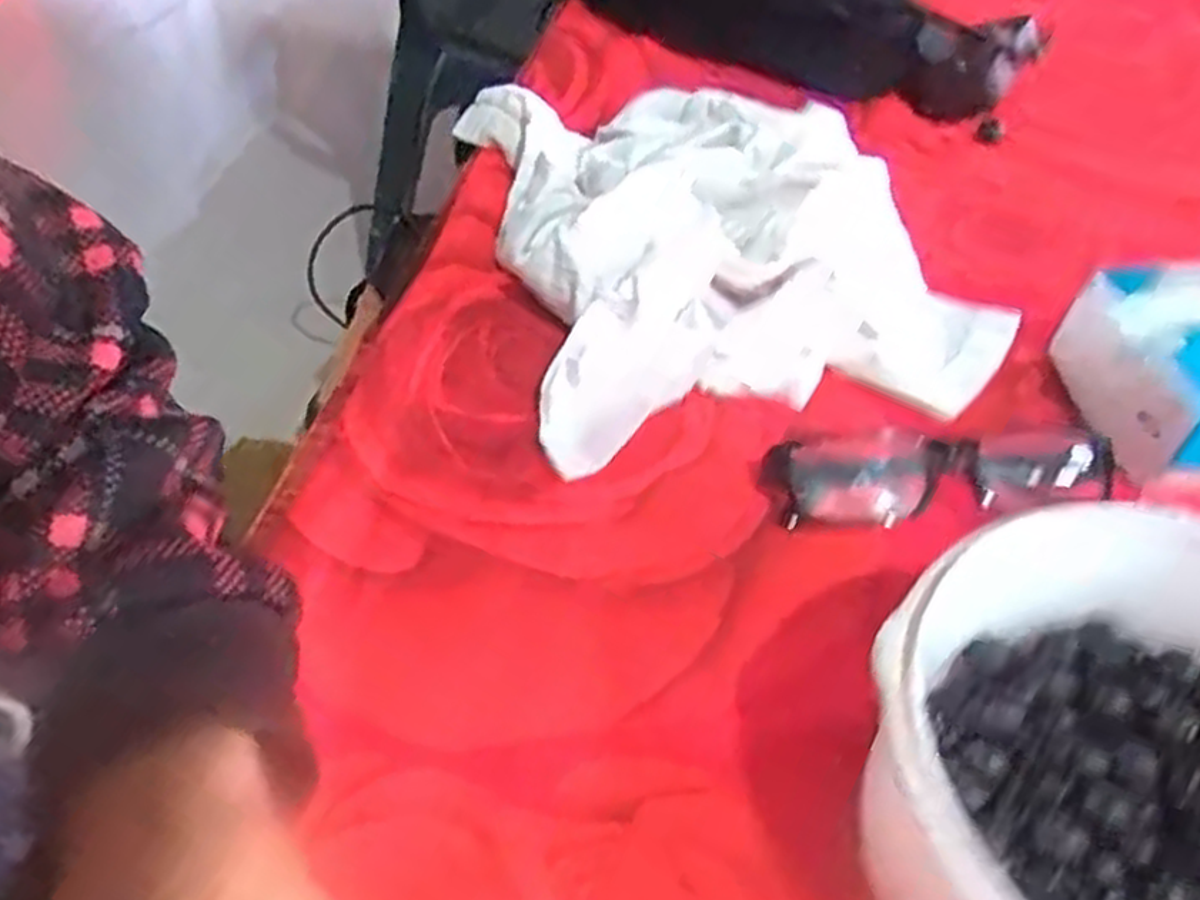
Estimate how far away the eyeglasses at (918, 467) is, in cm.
40.6
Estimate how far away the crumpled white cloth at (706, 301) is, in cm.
48.8
